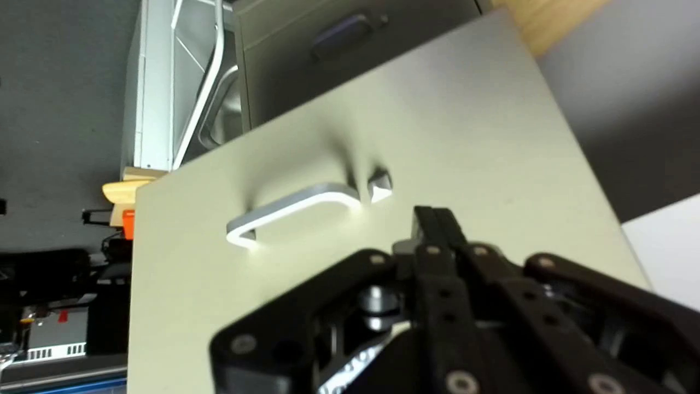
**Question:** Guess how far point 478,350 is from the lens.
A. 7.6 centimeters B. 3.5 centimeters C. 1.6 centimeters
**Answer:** A

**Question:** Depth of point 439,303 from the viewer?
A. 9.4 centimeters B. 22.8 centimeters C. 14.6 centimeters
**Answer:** A

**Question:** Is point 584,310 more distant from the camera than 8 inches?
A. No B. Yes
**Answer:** A

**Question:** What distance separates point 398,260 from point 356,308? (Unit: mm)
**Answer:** 21 millimeters.

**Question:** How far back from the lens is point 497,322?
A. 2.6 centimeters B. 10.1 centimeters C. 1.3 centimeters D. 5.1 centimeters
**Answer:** B

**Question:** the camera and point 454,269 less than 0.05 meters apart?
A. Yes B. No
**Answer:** B

